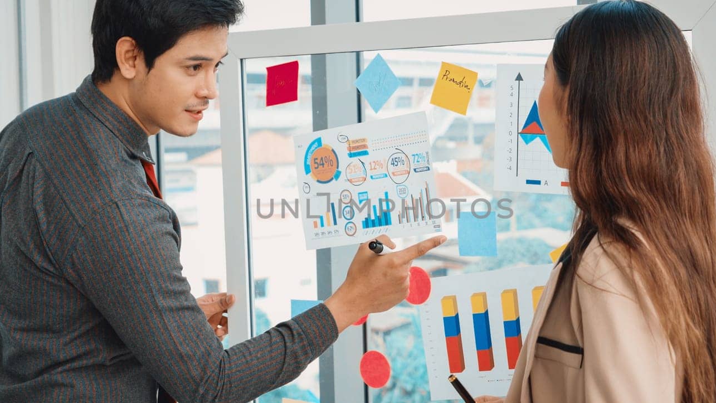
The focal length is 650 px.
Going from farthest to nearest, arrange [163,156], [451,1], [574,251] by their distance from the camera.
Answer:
[163,156], [451,1], [574,251]

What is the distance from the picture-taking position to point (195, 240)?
232 centimetres

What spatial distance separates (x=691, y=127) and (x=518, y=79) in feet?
1.62

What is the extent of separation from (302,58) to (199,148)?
37.1 inches

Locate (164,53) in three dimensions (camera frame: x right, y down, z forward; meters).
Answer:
(-0.32, -0.24, 1.07)

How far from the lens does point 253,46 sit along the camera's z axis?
59.4 inches

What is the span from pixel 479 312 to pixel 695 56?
0.66 metres

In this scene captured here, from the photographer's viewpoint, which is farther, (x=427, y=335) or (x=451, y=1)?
(x=451, y=1)

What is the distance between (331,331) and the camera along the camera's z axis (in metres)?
1.12

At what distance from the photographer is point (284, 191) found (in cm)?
154

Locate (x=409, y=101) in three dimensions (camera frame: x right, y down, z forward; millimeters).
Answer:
(116, -223, 1436)

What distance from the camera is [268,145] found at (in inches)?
61.2

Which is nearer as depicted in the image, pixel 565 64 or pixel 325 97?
pixel 565 64

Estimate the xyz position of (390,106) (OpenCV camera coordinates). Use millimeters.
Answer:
(74, -214, 1450)

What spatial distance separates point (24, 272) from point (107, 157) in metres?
0.22

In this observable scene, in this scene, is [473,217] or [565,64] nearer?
[565,64]

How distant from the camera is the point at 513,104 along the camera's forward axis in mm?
1358

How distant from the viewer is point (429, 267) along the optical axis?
1432 mm

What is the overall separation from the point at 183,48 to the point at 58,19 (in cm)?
132

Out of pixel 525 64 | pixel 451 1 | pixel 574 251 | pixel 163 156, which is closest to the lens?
pixel 574 251

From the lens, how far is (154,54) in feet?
3.50

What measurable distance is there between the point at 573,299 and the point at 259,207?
0.88 metres

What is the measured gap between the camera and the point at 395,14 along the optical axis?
2.05 m
